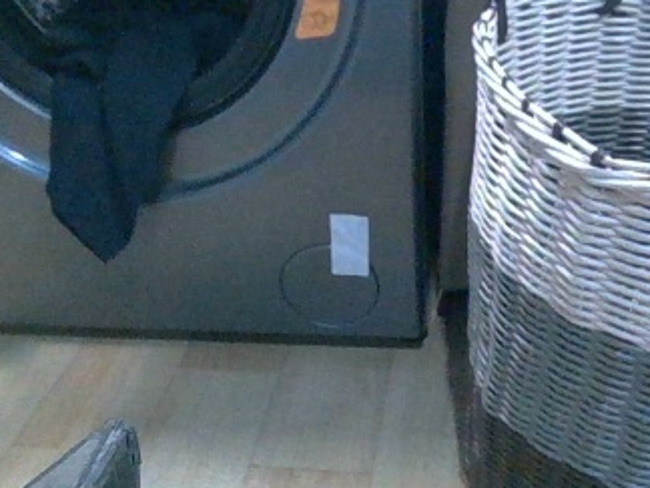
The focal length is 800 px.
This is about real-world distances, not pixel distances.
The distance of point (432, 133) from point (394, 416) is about 315mm.
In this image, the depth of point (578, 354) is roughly 533mm.
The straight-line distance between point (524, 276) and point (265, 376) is 484mm.
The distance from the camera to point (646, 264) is 462mm.
